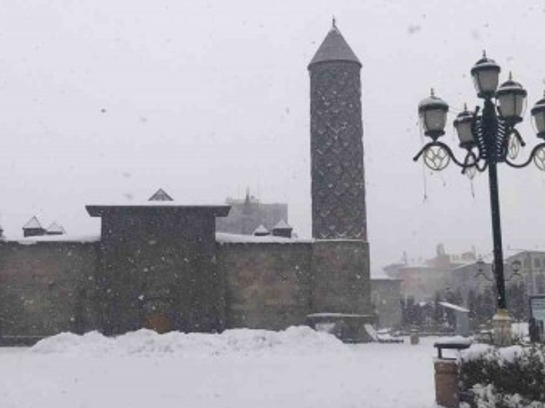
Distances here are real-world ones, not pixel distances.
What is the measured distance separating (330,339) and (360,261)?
7.68 meters

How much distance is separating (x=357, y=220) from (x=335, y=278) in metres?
3.02

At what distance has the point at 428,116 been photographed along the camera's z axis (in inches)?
476

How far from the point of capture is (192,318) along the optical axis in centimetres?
3250

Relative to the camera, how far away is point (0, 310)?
32.5m

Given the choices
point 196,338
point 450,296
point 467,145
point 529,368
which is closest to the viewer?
point 529,368

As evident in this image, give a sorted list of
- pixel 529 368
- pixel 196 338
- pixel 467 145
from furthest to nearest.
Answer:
pixel 196 338
pixel 467 145
pixel 529 368

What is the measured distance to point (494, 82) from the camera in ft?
38.8

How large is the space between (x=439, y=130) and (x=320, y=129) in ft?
78.1

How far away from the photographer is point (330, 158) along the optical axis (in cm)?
3539

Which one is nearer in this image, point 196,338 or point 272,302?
point 196,338

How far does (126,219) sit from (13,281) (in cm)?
588

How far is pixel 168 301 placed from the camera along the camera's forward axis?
3245 centimetres

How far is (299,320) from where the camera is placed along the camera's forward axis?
33.8m

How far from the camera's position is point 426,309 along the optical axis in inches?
2986

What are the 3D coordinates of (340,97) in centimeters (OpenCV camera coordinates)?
(325, -519, 3589)

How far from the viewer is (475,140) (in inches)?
474

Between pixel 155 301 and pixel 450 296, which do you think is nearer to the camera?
pixel 155 301

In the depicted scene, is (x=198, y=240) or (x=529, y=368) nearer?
(x=529, y=368)

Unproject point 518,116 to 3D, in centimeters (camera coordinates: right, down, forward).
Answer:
(371, -133, 1146)

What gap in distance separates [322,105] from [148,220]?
33.4 feet

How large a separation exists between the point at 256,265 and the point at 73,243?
8462 mm

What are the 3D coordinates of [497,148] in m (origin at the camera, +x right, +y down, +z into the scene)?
(3.50, -0.87, 11.80)
